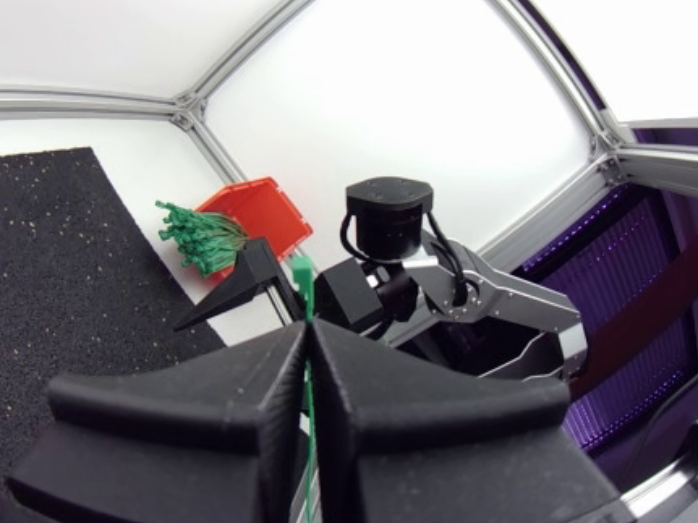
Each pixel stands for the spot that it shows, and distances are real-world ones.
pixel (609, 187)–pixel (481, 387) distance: 86.1cm
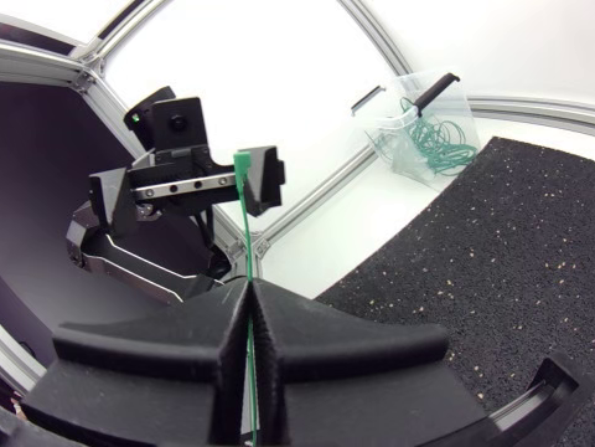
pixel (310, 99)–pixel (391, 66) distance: 28.6cm
